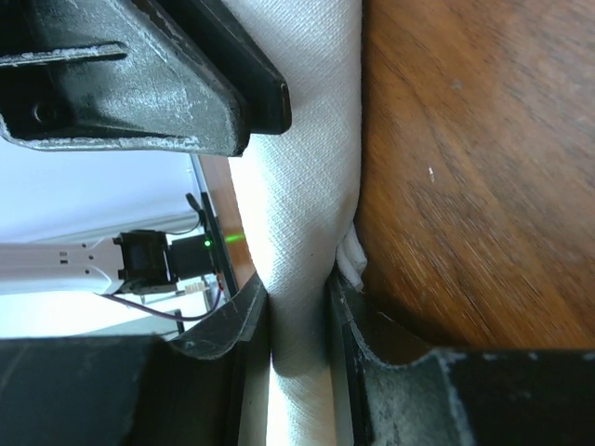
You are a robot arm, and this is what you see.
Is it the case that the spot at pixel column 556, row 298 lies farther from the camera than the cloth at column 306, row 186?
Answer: Nope.
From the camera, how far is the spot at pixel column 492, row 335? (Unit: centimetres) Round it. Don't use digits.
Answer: Eight centimetres.
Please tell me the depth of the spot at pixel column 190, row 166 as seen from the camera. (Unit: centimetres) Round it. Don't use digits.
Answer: Seventy-nine centimetres.
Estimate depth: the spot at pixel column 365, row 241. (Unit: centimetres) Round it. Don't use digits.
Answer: Twelve centimetres.
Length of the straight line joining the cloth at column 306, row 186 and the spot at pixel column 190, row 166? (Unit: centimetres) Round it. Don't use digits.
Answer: Seventy-four centimetres.
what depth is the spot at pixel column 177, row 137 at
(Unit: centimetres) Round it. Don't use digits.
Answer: Eight centimetres.
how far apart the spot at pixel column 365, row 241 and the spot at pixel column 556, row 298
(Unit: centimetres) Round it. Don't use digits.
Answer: Seven centimetres.
